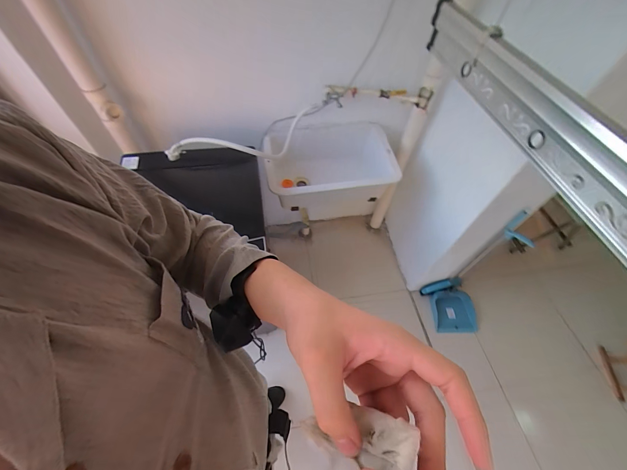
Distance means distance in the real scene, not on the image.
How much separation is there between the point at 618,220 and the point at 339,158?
1.220 m

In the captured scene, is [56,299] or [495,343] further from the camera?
[495,343]

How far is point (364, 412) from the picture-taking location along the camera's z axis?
185 millimetres

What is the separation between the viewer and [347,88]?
1.230 m

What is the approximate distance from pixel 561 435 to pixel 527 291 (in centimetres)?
79.3

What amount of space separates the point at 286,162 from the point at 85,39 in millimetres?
824

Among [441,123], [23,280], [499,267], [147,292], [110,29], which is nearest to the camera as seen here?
[23,280]

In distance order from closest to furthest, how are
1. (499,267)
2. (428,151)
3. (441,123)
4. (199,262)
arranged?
(199,262) < (441,123) < (428,151) < (499,267)

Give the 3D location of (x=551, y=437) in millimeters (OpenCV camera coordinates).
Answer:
(1232, 1049, 1375)

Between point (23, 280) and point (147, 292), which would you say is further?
point (147, 292)

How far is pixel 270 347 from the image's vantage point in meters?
1.522

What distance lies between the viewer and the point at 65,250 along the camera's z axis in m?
0.180

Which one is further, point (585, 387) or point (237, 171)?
point (585, 387)

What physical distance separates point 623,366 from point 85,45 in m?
2.908

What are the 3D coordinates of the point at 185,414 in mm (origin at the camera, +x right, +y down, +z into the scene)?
(-113, 159, 235)

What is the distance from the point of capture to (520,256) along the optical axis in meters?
2.003

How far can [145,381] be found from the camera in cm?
19.2

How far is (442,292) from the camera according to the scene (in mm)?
1702

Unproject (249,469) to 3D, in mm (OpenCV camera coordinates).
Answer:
(-62, 229, 259)

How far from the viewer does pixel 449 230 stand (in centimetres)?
164.2

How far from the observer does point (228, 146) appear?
986mm

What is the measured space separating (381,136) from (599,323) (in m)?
1.781

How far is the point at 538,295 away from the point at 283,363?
1.759 metres
